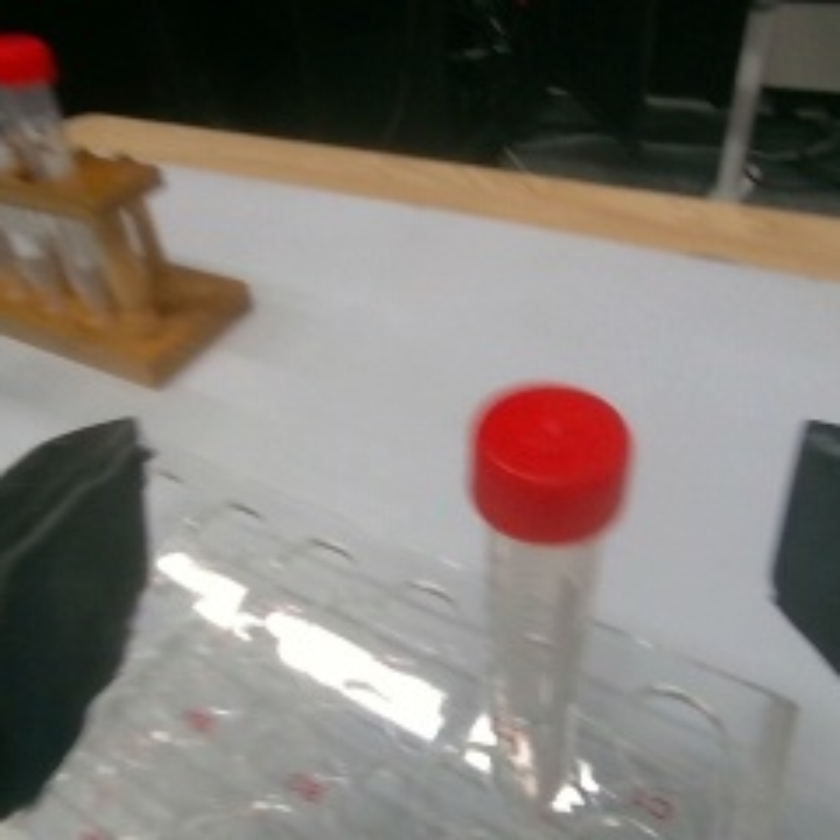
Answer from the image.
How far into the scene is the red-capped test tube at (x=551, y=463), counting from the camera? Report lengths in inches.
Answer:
Roughly 3.7 inches
